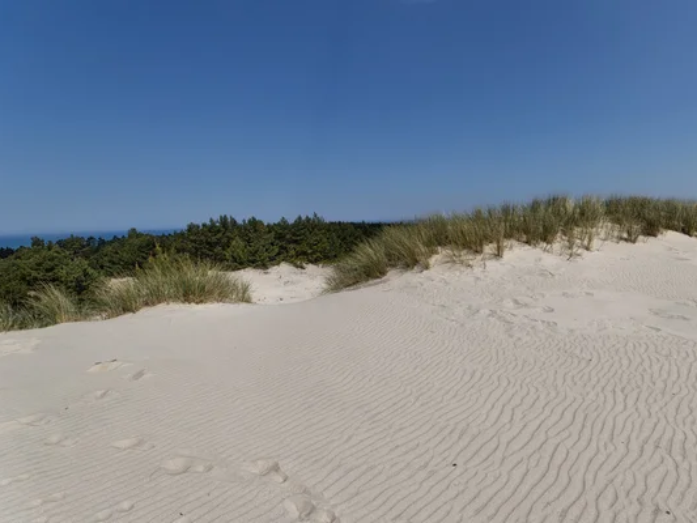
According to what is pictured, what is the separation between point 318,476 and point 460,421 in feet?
3.63

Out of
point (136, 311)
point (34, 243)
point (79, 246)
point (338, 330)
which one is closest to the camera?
point (338, 330)

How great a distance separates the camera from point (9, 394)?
11.9 feet

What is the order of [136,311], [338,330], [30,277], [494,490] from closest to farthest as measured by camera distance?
[494,490] < [338,330] < [136,311] < [30,277]

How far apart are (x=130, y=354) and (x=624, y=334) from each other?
5.55 meters

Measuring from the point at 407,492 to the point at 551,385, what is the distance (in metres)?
1.83

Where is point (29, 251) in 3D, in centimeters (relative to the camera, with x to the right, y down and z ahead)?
(-819, -25, 1081)

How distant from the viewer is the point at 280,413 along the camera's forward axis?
3.10 metres

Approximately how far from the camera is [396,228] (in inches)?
428

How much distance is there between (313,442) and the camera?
267cm

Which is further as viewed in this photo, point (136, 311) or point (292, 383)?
point (136, 311)

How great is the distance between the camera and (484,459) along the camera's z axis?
2.40 metres

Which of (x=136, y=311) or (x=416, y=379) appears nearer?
(x=416, y=379)

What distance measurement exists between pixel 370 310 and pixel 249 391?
2.85 meters

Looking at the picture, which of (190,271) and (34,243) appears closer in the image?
(190,271)

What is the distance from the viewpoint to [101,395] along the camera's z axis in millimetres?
3535

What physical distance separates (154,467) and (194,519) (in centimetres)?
58

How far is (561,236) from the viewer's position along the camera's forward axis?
9133mm

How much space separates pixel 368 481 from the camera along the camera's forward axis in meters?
2.26

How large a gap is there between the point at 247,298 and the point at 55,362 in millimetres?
4167

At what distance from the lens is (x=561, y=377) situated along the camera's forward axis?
3.49m

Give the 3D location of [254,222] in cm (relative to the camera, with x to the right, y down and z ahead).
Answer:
(-370, -152, 1626)

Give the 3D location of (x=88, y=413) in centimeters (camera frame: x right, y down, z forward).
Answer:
(-198, 116, 318)
